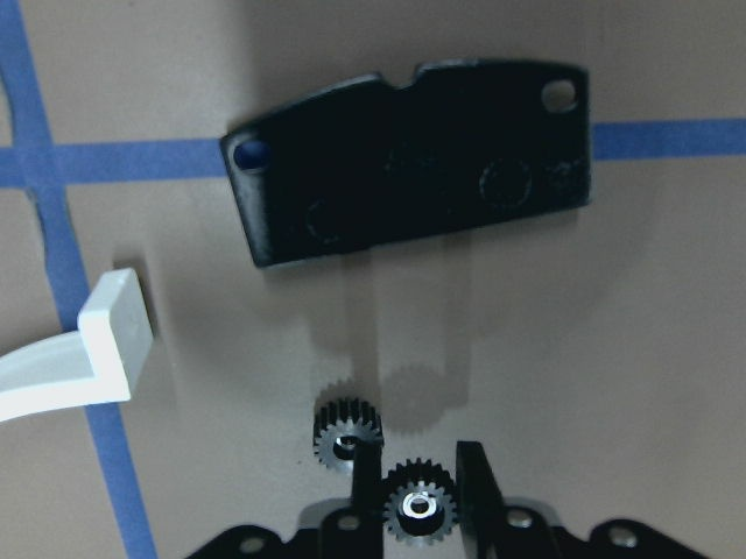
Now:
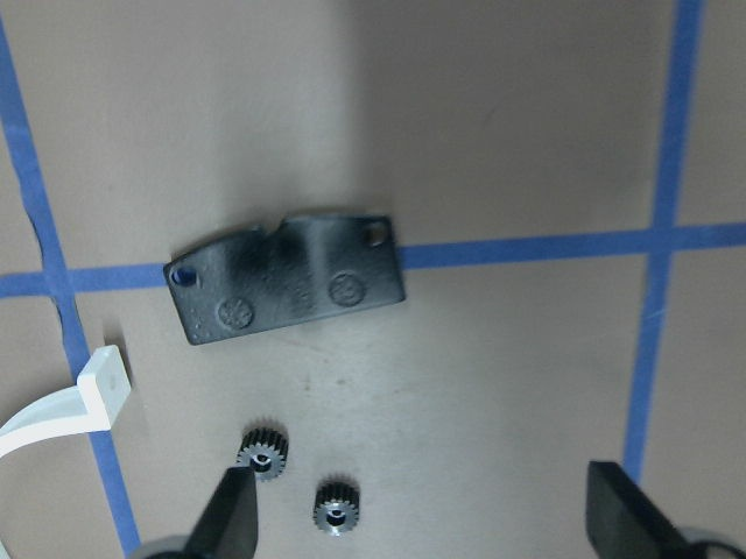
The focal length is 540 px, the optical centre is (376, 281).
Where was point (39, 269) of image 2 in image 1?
[7, 144]
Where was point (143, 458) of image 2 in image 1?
[167, 442]
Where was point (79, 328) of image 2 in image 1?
[74, 244]
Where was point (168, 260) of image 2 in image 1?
[223, 131]
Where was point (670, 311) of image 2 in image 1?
out of view
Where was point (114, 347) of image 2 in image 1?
[132, 272]
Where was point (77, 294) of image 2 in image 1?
[70, 186]
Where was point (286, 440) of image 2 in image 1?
[380, 415]
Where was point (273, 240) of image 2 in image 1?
[400, 99]
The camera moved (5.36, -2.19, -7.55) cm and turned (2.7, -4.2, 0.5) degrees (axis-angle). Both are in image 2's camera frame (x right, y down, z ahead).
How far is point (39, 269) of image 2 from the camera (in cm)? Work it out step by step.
Same point in image 1: (7, 144)
Lens distortion: small
Without the rotation = (7, 144) rotated by (-2.7, 4.2, -0.5) degrees = (65, 179)
Disparity in y = 179 - 269 = -90 px
Pixels from centre = 179 - 281 = -102 px
Depth = (focal length * move down - pixels from centre * move ahead) / disparity = (540 * (-2.19) - (-102) * (-7.55)) / (-90) = (-1182.6 - 770.1) / (-90) = -1952.7 / (-90) = 21.7 cm
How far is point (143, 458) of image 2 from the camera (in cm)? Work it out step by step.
Same point in image 1: (167, 442)
Lens distortion: small
Without the rotation = (167, 442) rotated by (-2.7, 4.2, -0.5) degrees = (210, 467)
Disparity in x = 210 - 143 = 67 px
Pixels from centre = 210 - 376 = -166 px
Depth = (focal length * move right - pixels from centre * move ahead) / disparity = (540 * 5.36 - (-166) * (-7.55)) / 67 = (2894.4 - 1253.3) / 67 = 1641.1 / 67 = 24.5 cm
